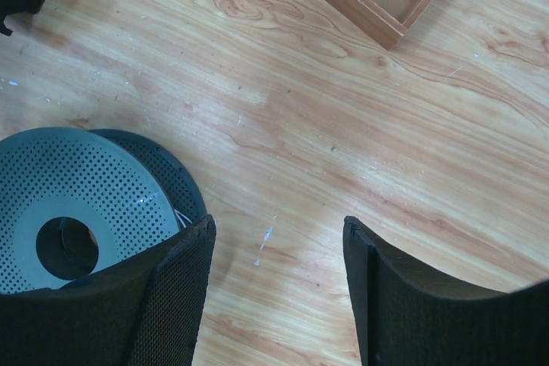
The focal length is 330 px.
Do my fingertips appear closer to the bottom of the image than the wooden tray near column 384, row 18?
yes
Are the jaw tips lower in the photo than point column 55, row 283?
no
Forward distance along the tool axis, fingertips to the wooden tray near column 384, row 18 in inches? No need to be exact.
7
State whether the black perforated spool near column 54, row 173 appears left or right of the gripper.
left
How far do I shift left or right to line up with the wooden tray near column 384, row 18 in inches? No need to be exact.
3 to the right
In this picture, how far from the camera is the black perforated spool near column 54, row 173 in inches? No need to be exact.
10
